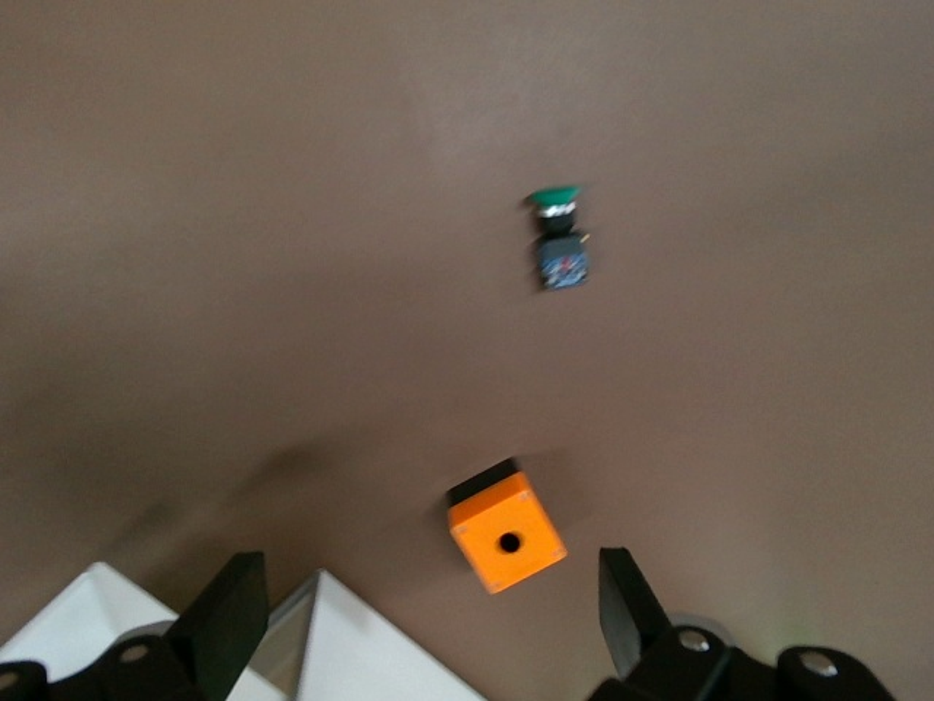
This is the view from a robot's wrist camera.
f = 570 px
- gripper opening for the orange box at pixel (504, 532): 7.7 centimetres
